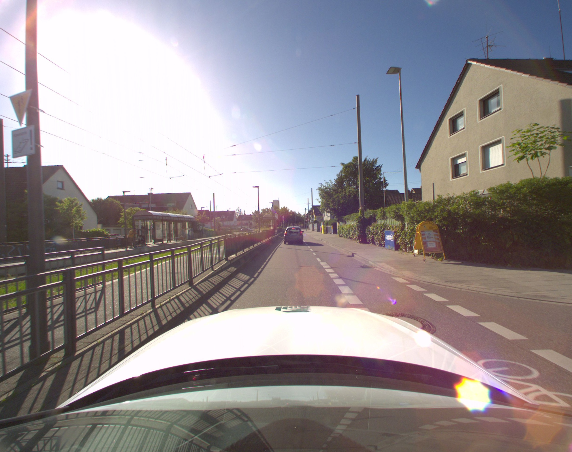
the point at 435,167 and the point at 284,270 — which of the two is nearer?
the point at 284,270

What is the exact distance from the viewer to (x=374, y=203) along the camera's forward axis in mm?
23146

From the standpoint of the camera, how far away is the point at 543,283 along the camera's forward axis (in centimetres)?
508

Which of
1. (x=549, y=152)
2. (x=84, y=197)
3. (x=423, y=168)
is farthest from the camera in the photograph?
(x=84, y=197)

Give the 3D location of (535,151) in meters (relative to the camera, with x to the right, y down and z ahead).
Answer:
(10.96, -3.20, 9.54)

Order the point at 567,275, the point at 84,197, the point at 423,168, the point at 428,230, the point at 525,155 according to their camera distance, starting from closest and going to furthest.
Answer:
the point at 567,275 → the point at 428,230 → the point at 525,155 → the point at 423,168 → the point at 84,197

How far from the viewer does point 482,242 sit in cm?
715

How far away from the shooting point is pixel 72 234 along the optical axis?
19.6 m

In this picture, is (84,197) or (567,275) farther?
(84,197)

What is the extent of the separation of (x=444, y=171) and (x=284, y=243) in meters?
12.6

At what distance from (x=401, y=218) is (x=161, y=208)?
5827 centimetres

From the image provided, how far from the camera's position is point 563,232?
19.6 ft

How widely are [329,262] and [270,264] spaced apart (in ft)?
7.88

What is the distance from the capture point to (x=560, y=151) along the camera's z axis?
28.5 feet

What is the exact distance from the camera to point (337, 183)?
82.8ft

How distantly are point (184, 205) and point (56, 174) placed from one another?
3028 cm

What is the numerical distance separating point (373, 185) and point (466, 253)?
55.5 ft

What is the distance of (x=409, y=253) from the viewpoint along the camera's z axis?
31.8 feet

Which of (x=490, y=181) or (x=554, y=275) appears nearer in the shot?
(x=554, y=275)

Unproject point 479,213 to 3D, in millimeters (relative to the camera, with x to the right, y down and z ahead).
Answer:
(6249, -378, 7056)

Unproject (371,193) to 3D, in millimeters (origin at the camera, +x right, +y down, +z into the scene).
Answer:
(8443, -3232, 22280)

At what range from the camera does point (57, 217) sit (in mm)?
20550

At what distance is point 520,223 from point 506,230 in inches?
15.4
